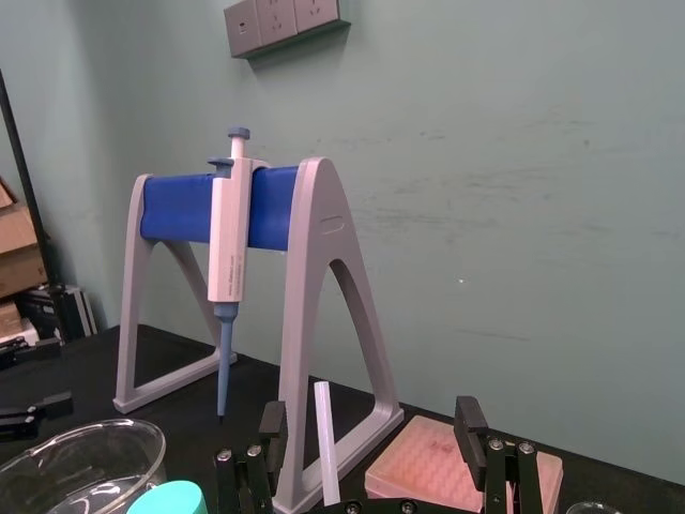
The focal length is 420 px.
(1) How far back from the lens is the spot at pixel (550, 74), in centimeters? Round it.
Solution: 55 centimeters.
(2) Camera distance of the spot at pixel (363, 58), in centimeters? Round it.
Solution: 69 centimeters.
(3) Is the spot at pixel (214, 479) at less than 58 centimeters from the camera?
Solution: Yes.
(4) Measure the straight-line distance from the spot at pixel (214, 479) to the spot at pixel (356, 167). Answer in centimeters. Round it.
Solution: 54 centimeters.
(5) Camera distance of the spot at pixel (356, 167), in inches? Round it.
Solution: 29 inches.
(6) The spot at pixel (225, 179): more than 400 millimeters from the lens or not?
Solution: No.
